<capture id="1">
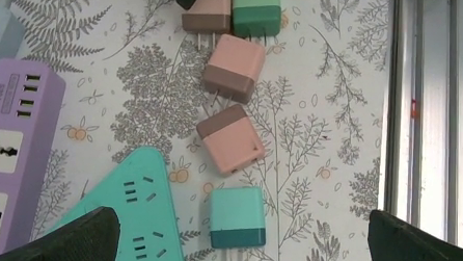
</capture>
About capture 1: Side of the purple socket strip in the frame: left.
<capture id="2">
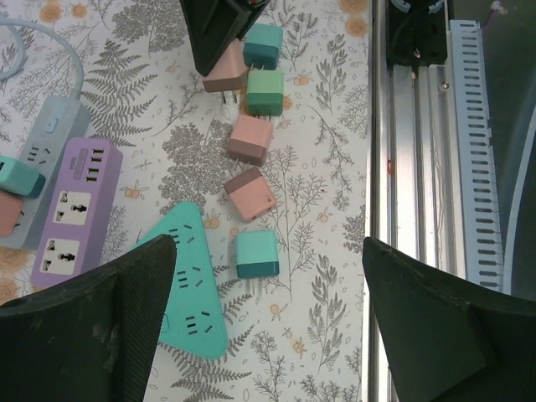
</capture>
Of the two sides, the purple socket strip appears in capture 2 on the left.
